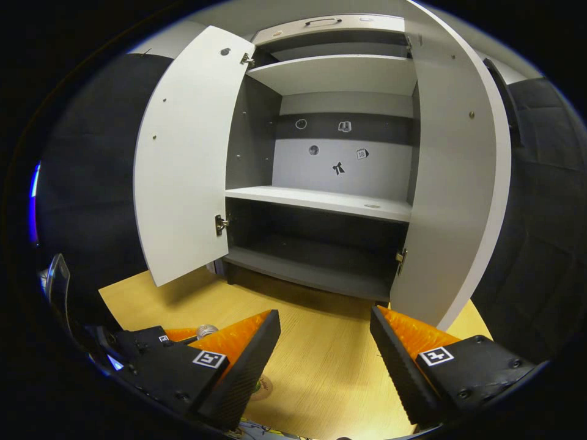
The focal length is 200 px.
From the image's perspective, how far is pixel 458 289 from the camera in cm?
11.2

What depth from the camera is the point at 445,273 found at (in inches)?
5.80

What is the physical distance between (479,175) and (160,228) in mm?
500

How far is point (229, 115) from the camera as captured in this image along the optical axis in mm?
443

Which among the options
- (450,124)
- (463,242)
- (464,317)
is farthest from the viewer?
(464,317)

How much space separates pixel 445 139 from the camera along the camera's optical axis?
6.54 inches

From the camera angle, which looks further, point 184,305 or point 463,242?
point 184,305

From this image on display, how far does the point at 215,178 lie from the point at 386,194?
502mm

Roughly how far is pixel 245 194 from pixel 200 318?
40.9cm

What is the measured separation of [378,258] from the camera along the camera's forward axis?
0.573 meters

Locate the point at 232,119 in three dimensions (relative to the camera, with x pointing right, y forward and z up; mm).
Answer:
(-181, 465, 317)

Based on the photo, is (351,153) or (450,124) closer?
(450,124)

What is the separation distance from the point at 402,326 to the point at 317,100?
2.485ft

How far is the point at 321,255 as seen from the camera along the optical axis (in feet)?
1.940

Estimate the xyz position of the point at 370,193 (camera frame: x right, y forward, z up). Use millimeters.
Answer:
(243, 580, 98)

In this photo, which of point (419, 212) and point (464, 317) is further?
point (464, 317)

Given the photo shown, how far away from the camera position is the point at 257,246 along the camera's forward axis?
0.629m

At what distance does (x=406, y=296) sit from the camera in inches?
10.51

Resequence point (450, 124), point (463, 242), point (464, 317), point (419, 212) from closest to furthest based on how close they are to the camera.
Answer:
point (463, 242) → point (450, 124) → point (419, 212) → point (464, 317)

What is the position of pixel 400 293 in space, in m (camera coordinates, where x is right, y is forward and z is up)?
(0.200, 0.310, -0.160)

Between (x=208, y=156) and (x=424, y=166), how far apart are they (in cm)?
46.4

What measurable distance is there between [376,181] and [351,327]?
0.495m

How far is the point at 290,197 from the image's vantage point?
0.432m
